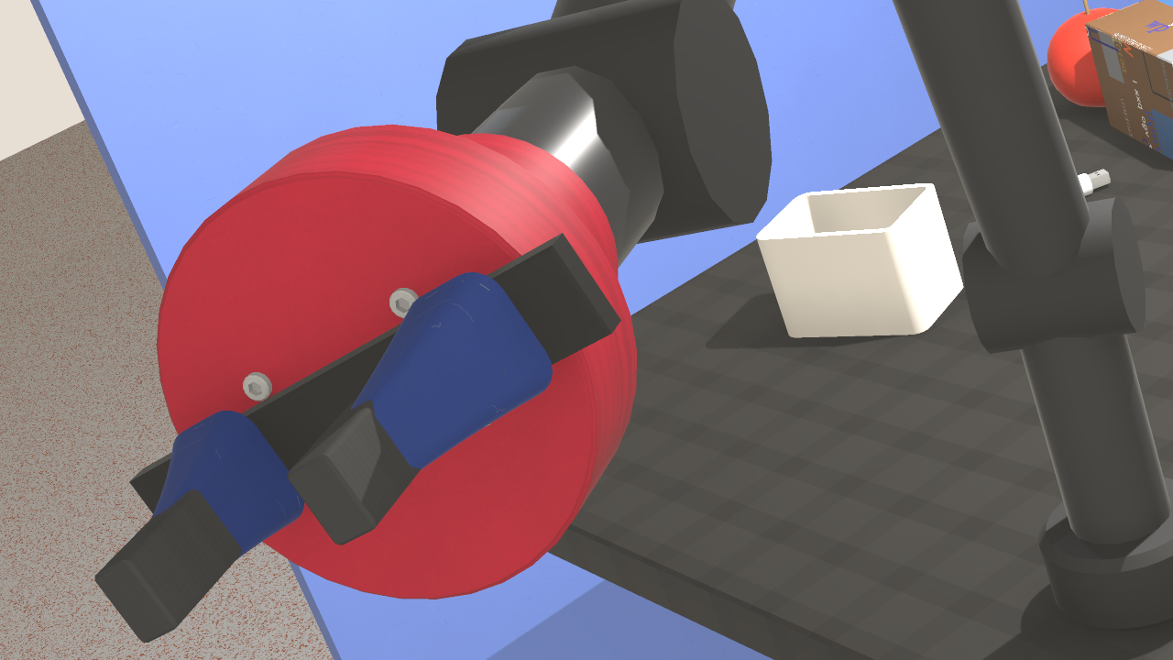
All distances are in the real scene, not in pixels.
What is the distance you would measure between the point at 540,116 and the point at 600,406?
9.4cm

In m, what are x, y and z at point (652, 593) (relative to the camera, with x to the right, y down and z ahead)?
(0.033, 0.132, 1.026)

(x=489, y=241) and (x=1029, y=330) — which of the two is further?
(x=1029, y=330)

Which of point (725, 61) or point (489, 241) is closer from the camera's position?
point (489, 241)

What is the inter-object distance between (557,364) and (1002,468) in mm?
682

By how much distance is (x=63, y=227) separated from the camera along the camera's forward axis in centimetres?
451.5

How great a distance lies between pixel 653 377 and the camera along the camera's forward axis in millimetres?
1205

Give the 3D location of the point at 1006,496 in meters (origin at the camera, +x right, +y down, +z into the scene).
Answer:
(0.196, 0.078, 0.953)

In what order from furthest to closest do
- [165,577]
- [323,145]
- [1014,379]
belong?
1. [1014,379]
2. [323,145]
3. [165,577]

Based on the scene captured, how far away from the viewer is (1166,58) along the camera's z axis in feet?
3.885

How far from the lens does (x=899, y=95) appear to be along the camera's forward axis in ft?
5.756

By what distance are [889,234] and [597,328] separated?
81.7 centimetres

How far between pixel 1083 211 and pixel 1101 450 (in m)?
0.101

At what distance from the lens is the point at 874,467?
101.9 cm

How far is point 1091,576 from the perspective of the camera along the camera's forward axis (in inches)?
32.23

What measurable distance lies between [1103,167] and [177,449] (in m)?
1.001

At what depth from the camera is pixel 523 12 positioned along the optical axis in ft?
5.064

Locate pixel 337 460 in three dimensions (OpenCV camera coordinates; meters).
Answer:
(-0.035, 0.018, 0.287)

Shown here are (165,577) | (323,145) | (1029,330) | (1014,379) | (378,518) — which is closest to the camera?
(378,518)

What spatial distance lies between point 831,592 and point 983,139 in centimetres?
27.1

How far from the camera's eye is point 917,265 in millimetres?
1131

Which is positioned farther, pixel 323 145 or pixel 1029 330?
pixel 1029 330

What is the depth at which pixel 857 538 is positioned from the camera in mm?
964
